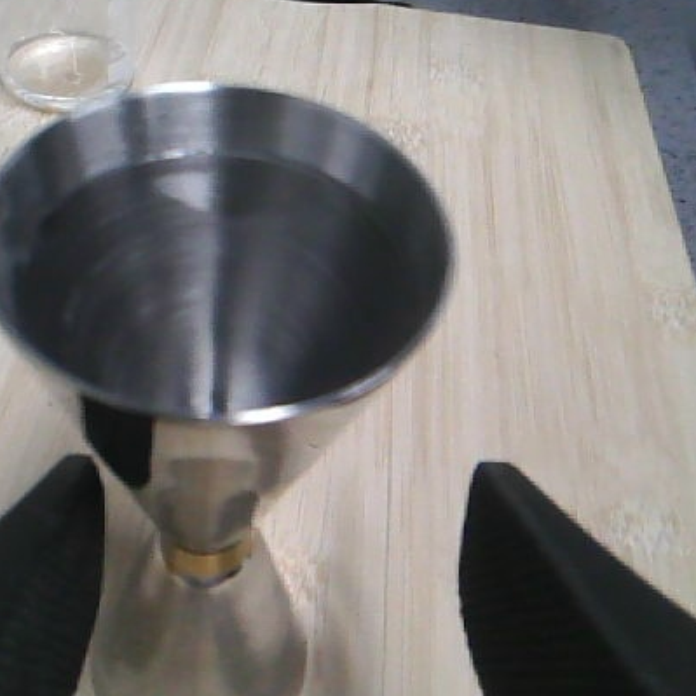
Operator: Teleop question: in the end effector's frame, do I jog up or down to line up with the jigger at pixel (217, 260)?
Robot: up
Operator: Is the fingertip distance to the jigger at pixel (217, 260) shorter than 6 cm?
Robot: yep
